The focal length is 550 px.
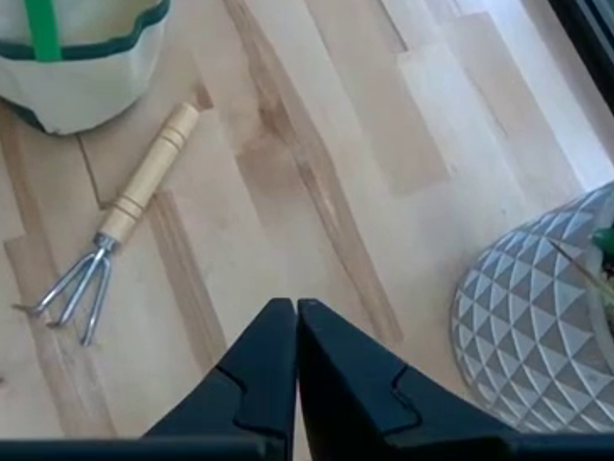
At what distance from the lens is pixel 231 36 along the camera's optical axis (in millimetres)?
365

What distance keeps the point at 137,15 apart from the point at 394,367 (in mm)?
225

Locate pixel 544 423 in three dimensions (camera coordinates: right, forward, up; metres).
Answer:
(0.115, 0.277, -0.094)

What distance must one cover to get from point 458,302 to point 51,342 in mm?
234

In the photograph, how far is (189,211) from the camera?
32.5cm

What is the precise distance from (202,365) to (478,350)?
15.1cm

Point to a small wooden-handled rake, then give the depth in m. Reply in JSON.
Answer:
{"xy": [118, 222], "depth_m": 0.302}

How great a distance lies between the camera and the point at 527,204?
37.7cm

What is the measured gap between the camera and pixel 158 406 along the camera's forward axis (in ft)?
0.95

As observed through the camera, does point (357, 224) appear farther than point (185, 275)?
Yes

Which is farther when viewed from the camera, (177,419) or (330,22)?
(330,22)

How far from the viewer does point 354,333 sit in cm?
9.1

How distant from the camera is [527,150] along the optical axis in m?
0.39

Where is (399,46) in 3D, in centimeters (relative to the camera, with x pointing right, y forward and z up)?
(6.4, 39.1, 12.9)

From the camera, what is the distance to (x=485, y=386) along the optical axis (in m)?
0.31

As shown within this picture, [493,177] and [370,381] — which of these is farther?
[493,177]

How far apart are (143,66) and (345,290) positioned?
17.2cm

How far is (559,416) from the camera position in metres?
0.26
